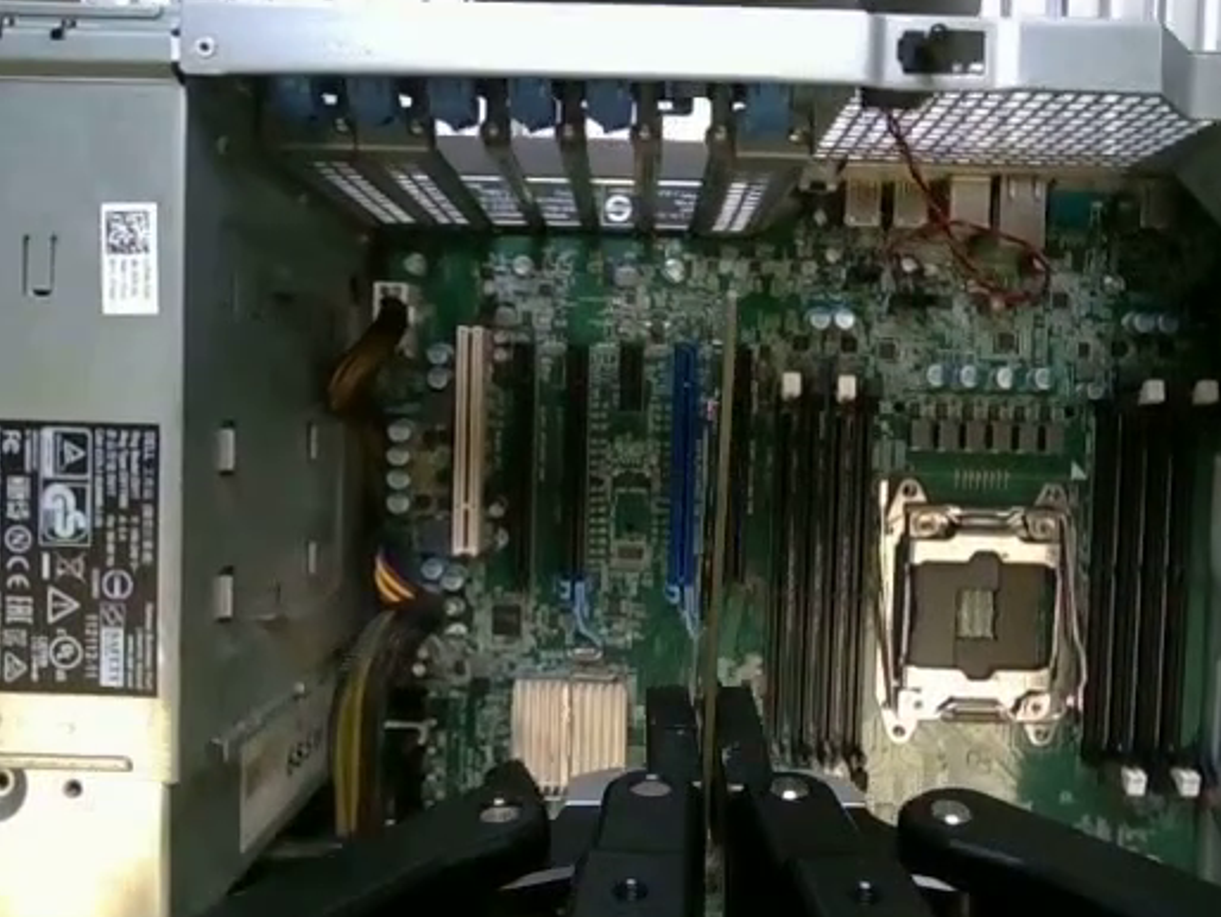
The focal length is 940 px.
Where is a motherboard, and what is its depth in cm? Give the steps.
Position in the image: (861, 464)
Endpoints: (382, 512), (1196, 525)
Size in pixels = sqrt((1196 - 382)^2 + (525 - 512)^2) = 814 px
Actual size ≈ 31.4 cm
Depth = focal length * actual size / size in pixels = 940 * 31.4 / 814 = 36.3 cm
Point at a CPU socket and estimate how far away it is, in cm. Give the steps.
Position in the image: (977, 595)
Endpoints: (978, 507), (978, 718)
Size in pixels = 718 - 507 = 211 px
Actual size ≈ 8.2 cm
Depth = focal length * actual size / size in pixels = 940 * 8.2 / 211 = 36.5 cm
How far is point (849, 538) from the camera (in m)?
0.360
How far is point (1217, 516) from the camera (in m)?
0.359
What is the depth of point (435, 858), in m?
0.092
